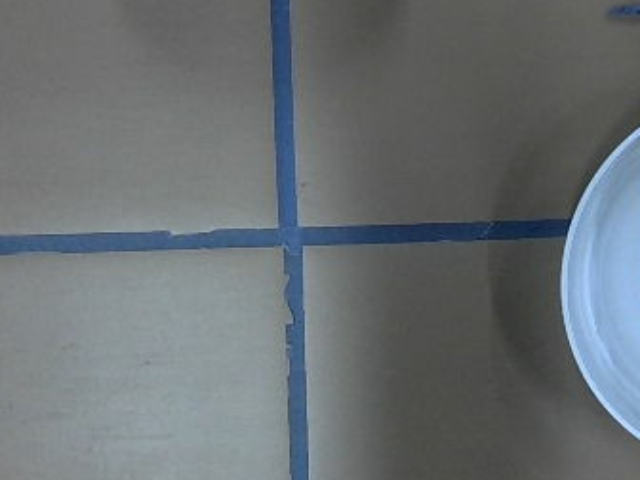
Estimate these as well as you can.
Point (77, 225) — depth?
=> Looks like 47.6 centimetres.
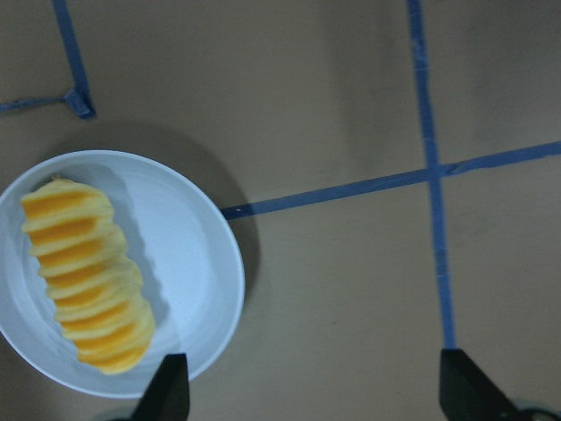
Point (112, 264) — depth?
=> Looks like 30.4 centimetres.
